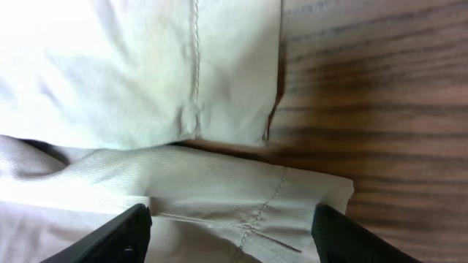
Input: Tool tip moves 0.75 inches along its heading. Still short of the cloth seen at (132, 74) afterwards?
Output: Yep.
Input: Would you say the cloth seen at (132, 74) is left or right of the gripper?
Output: Easy: left.
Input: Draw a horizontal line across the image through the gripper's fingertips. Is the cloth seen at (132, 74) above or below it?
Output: In the image, the cloth seen at (132, 74) is above the gripper's fingertips.
